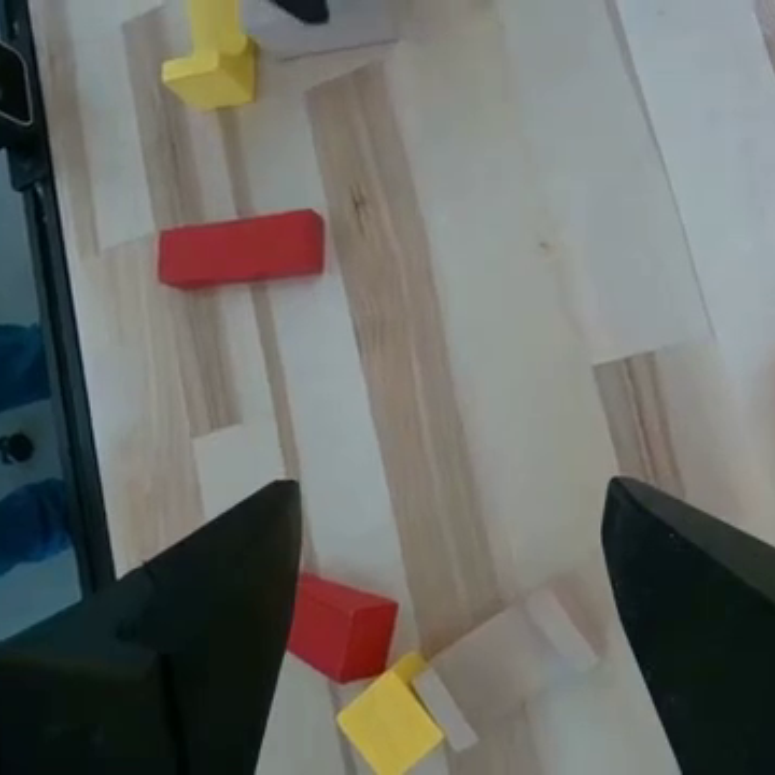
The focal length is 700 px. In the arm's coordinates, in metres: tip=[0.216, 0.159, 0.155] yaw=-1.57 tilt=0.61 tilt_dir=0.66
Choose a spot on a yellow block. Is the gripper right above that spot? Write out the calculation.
Yellow block: at (392, 722)
Where the gripper would land: (590, 486)
Offset right in the picture ≈ -0.067 m
Offset up in the picture ≈ -0.085 m
Picture right, in the arm's axes = (cos(yaw), sin(yaw)) = (cos(-1.57), sin(-1.57)) = (0.001, -1.000)
Picture up, in the arm's axes = (-sin(yaw), cos(yaw)) = (1.000, 0.001)
Move = offset right × picture right + offset up × picture up = -0.067 × (0.001, -1.000) + (-0.085) × (1.000, 0.001) = (-0.085, 0.067) m
New position = tip + move = (0.216, 0.159) + (-0.085, 0.067) = (0.131, 0.226) m
Length of the move = √((-0.085)² + 0.067²) = 0.108 m
Lined up (within 0.02 m)? 0.108 ≥ 0.02, so no
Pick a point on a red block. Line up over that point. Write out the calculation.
Red block: at (336, 625)
Where the gripper would land: (590, 486)
Offset right in the picture ≈ -0.095 m
Offset up in the picture ≈ -0.055 m
Picture right, in the arm's axes = (cos(yaw), sin(yaw)) = (cos(-1.57), sin(-1.57)) = (0.001, -1.000)
Picture up, in the arm's axes = (-sin(yaw), cos(yaw)) = (1.000, 0.001)
Move = offset right × picture right + offset up × picture up = -0.095 × (0.001, -1.000) + (-0.055) × (1.000, 0.001) = (-0.055, 0.095) m
New position = tip + move = (0.216, 0.159) + (-0.055, 0.095) = (0.161, 0.254) m
Length of the move = √((-0.055)² + 0.095²) = 0.110 m
Already lined up (within 0.02 m)? 0.110 ≥ 0.02, so no
